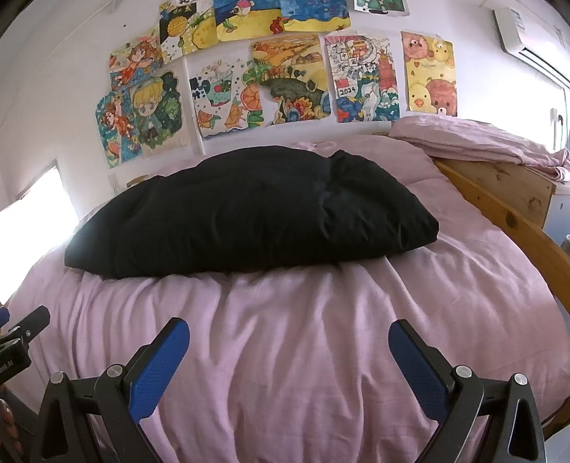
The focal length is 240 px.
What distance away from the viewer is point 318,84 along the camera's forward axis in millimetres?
777

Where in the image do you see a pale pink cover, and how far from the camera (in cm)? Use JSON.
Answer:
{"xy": [313, 330], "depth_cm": 18.2}

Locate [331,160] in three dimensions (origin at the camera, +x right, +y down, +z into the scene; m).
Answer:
(0.069, -0.106, 0.340)

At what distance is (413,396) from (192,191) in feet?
0.968

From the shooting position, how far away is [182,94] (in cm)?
78.7

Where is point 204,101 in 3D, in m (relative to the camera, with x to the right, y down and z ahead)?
(-0.313, -0.516, 0.806)

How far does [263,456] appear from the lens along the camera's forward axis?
11.3 cm

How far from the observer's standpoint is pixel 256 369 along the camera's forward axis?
0.163 m

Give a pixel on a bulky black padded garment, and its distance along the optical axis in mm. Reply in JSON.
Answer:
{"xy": [250, 212], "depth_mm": 232}

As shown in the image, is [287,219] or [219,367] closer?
[219,367]

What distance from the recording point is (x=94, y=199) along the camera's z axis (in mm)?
1008

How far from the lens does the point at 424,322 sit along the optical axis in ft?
0.521

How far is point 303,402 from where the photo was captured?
0.454ft

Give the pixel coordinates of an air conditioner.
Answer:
[531, 37]

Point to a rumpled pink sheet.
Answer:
(484, 143)

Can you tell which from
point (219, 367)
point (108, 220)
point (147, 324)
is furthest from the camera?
point (108, 220)

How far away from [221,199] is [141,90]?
0.946 metres

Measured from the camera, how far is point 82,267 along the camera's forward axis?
0.898 ft

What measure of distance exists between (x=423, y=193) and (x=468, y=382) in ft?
1.338

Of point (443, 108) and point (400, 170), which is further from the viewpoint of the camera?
point (443, 108)

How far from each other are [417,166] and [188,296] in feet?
1.681
